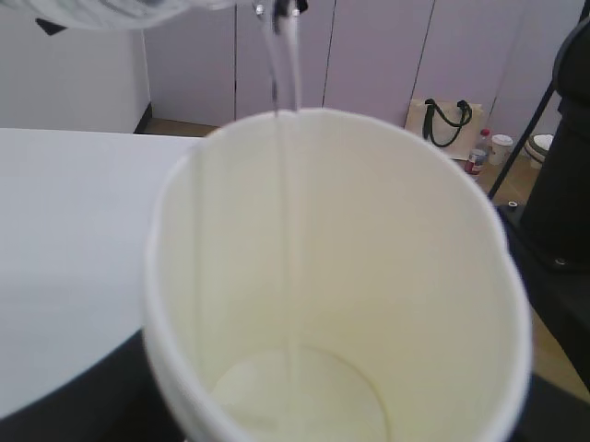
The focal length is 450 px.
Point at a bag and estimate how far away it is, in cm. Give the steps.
Pixel: (449, 124)
Endpoints: (407, 117), (477, 134)
Apparent size = √((477 - 407)² + (134 - 117)²) = 72 px
Actual size ≈ 36.0 cm
Depth = focal length × actual size / apparent size = 450 × 36.0 / 72 = 225.0 cm
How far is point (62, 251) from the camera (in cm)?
32.3
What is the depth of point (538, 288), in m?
0.288
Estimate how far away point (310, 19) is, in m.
1.869
